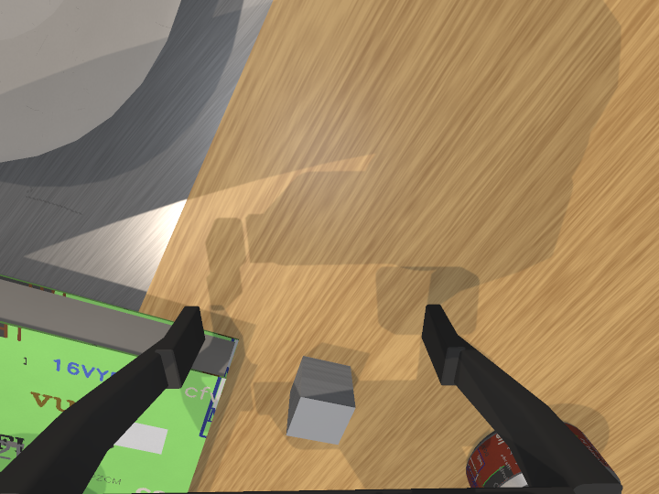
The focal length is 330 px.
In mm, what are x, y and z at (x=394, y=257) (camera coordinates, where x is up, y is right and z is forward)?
(-5, 33, 168)

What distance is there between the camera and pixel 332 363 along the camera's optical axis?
0.636ft

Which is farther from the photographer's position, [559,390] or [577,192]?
[559,390]

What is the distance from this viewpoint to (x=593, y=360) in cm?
20.1

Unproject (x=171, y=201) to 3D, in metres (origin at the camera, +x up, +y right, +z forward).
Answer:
(0.021, -0.073, 0.154)

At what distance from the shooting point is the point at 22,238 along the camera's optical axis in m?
0.16

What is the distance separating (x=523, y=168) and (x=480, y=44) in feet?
0.19

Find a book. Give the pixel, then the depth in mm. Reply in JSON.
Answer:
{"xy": [81, 355], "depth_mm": 151}

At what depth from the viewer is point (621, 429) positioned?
0.748 feet

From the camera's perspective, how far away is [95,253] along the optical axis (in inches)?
6.43

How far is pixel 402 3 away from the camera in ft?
0.41

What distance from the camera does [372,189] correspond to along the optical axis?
0.15 meters

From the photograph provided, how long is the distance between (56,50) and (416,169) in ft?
0.48

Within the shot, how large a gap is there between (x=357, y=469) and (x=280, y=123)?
0.23 m

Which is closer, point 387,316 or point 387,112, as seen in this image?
point 387,112

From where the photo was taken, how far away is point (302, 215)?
0.16 meters

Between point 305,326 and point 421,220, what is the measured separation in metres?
0.08

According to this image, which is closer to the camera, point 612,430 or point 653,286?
point 653,286

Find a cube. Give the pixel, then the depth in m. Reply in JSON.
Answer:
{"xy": [320, 401], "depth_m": 0.167}
